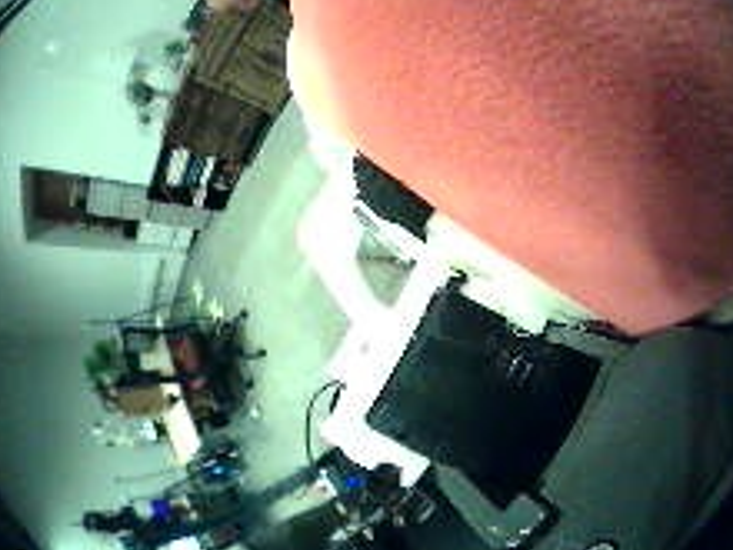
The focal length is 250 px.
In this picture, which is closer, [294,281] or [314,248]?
[314,248]

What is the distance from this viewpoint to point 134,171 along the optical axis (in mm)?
1526

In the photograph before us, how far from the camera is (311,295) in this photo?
159.1cm

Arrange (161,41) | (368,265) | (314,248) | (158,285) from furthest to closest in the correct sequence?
(158,285)
(161,41)
(314,248)
(368,265)

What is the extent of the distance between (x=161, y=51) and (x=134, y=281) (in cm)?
285.8

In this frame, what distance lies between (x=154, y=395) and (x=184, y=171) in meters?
2.165

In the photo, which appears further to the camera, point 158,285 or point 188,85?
point 158,285

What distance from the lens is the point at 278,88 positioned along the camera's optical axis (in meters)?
1.579

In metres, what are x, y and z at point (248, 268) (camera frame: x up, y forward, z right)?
(0.032, 2.034, -1.019)

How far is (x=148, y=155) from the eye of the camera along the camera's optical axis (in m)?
1.505

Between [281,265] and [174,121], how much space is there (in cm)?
140.2

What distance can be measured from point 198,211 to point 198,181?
44.4 cm

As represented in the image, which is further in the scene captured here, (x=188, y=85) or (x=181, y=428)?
(x=181, y=428)

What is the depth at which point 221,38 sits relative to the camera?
1.028 meters

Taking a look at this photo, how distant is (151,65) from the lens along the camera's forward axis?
980 mm

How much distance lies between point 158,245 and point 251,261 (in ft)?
5.381

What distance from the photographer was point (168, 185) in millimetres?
1750

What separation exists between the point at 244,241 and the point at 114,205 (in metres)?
1.357

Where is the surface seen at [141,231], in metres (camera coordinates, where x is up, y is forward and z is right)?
(0.385, 2.178, -2.579)

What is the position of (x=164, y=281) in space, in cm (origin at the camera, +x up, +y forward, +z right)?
(-21.0, 287.6, -279.1)

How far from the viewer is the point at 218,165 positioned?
1.992m

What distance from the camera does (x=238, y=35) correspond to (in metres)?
1.074

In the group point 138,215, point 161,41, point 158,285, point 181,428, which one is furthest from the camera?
point 158,285
